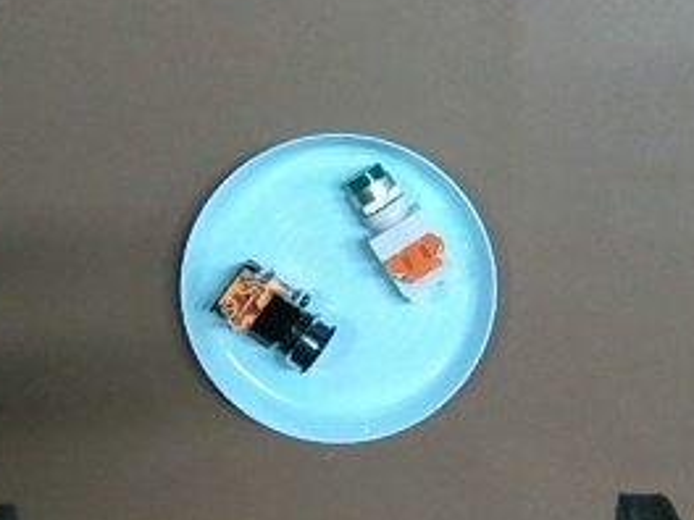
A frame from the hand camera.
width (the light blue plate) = 7.3 in
